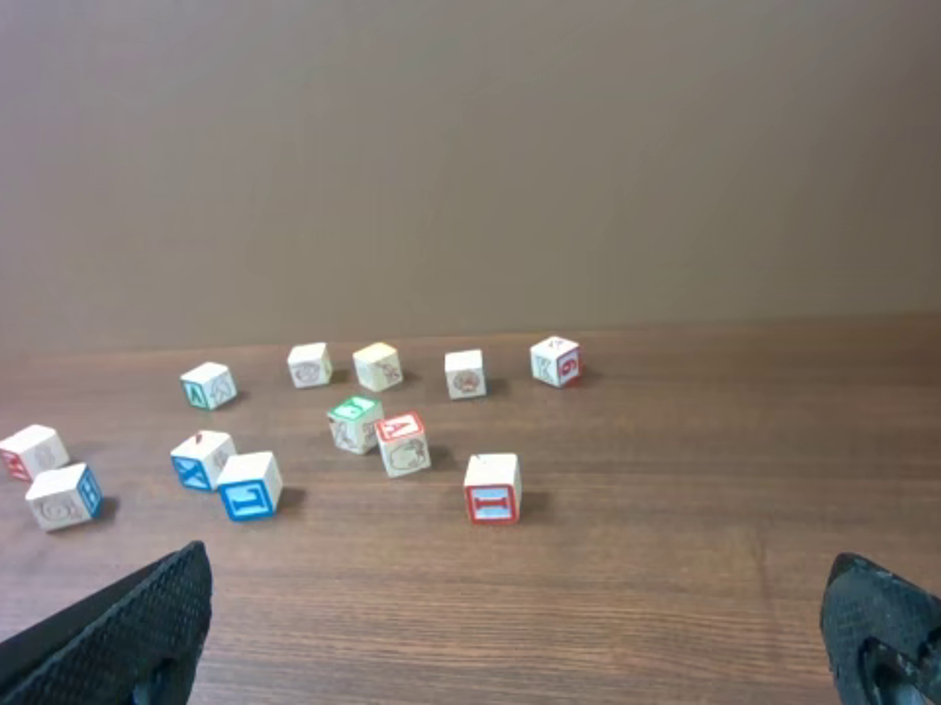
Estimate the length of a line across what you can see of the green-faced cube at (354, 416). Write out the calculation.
Real size ~ 4.0 cm
Edges: (348, 449), (359, 396)
Size in the image = sqrt((359 - 348)**2 + (449 - 396)**2) = 54 px
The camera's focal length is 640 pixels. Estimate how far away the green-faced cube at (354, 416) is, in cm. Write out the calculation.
Depth = focal length * real size / size in the image = 640 * 4.0 / 54 = 47.4 cm
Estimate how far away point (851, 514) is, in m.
0.359
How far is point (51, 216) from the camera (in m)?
0.645
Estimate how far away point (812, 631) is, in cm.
29.3
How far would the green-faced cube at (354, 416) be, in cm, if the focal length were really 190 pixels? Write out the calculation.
Depth = focal length * real size / size in the image = 190 * 4.0 / 54 = 14.1 cm
